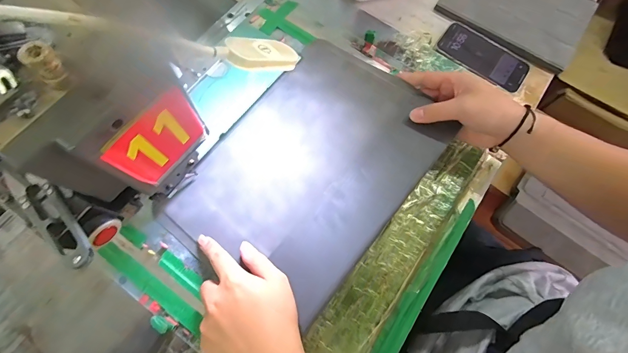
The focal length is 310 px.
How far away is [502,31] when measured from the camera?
0.509 meters

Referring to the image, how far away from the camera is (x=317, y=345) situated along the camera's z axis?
1.153 ft

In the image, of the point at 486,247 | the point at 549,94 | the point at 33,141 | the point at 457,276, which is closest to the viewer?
the point at 33,141

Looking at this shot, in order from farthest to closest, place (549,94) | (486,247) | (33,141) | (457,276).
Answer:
(549,94), (486,247), (457,276), (33,141)

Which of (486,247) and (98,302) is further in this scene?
(486,247)

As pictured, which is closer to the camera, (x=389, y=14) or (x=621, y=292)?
(x=621, y=292)

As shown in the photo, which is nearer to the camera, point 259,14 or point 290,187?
point 290,187

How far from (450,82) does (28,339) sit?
0.582m

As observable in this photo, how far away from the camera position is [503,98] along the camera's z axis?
1.203 feet

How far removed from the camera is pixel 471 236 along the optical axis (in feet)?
1.841

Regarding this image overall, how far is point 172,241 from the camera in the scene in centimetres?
38.5

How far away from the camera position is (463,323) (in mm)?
405

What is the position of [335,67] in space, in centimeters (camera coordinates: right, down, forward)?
(3.2, -16.1, 45.5)

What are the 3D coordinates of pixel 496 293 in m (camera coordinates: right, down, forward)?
(0.280, 0.179, 0.471)

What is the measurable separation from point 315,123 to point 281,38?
0.165 meters

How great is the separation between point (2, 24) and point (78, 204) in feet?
0.391

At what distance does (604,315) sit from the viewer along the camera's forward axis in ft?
0.779

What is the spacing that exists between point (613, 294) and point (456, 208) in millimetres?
190

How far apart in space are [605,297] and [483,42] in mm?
413

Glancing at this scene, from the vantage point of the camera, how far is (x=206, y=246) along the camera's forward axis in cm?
36.2

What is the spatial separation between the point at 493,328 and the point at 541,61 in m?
0.422

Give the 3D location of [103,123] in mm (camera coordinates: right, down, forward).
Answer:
(-131, -33, 192)

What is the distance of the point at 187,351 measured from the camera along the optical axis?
0.347m
